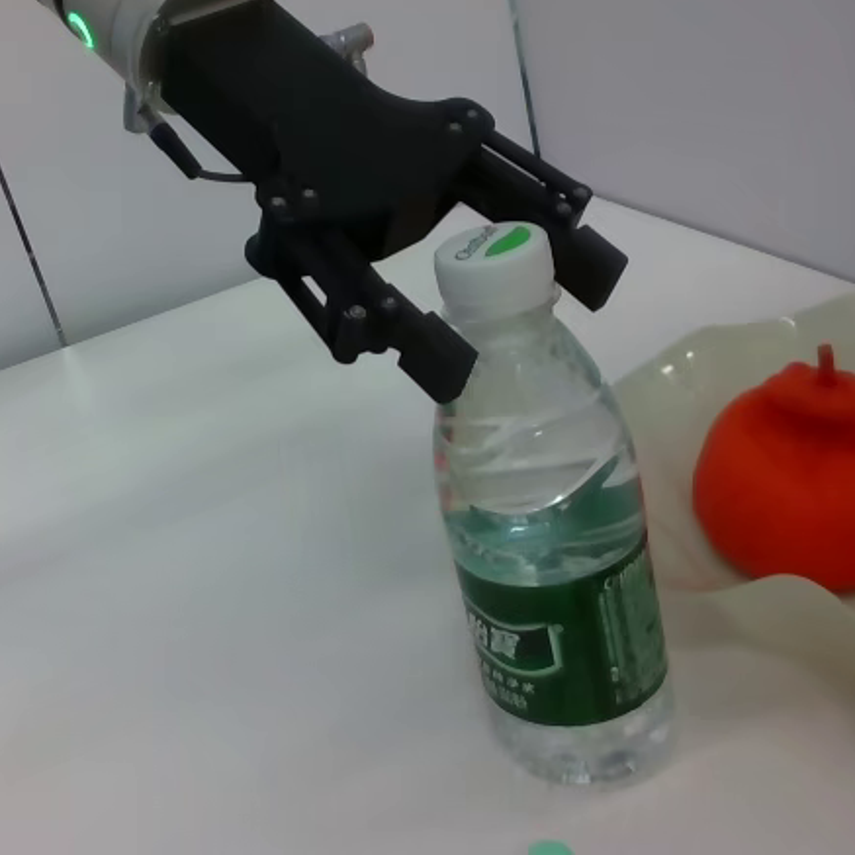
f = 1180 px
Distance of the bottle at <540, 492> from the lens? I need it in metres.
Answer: I'd estimate 0.339 metres.
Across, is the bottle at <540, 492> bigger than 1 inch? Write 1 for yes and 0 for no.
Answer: 1
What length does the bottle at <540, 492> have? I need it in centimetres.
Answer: Around 18.0 centimetres long.
